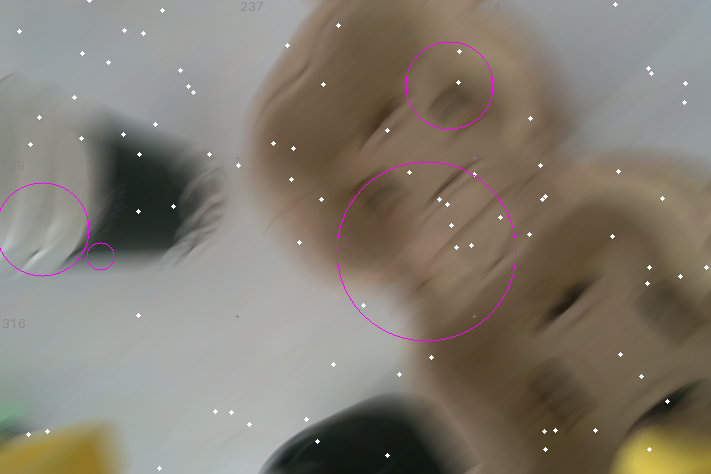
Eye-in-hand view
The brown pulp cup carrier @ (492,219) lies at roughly 6 inches from the camera.
